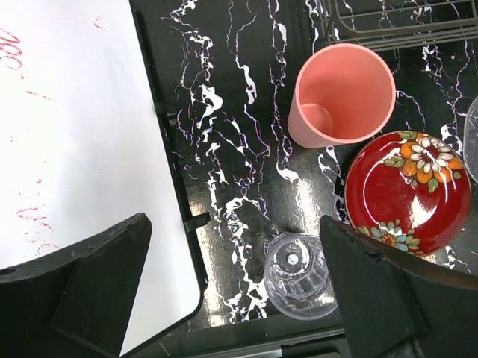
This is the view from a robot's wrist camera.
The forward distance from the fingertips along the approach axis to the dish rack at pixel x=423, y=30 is 31.9cm.
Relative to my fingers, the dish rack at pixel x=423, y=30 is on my right.
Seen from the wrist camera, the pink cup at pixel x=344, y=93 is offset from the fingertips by 11.5cm right.
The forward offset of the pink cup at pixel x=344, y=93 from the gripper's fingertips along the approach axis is 19.8cm.
